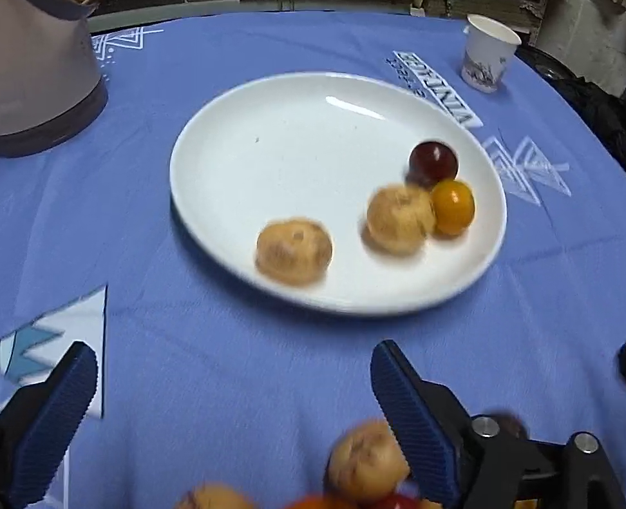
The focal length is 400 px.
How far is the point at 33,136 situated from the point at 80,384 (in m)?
0.332

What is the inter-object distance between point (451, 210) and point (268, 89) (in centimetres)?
20.1

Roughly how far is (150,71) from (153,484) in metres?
0.432

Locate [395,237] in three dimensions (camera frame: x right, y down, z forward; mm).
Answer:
(55, -11, 256)

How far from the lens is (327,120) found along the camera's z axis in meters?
0.362

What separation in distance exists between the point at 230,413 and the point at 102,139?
0.286m

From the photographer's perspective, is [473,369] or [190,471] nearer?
[190,471]

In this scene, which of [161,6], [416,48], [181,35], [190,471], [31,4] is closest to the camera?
[190,471]

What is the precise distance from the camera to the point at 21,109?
0.279 metres

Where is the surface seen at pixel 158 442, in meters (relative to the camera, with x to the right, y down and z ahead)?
(-0.081, 0.106, 0.190)

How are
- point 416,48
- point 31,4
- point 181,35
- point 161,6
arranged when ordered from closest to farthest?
point 31,4
point 181,35
point 416,48
point 161,6

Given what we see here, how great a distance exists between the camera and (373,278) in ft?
0.861

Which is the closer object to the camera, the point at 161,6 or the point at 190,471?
the point at 190,471

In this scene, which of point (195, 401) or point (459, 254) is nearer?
point (195, 401)

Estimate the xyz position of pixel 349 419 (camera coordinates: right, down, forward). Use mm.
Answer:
(24, 94, 213)

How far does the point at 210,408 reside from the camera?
207mm

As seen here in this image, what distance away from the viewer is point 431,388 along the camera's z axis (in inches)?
3.76

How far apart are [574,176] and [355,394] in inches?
14.15

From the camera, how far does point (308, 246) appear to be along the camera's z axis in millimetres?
232

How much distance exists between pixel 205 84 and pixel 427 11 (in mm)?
1180

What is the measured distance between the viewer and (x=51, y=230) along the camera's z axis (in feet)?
0.860

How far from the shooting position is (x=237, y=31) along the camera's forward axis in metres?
0.476

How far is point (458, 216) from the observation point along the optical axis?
0.271 metres
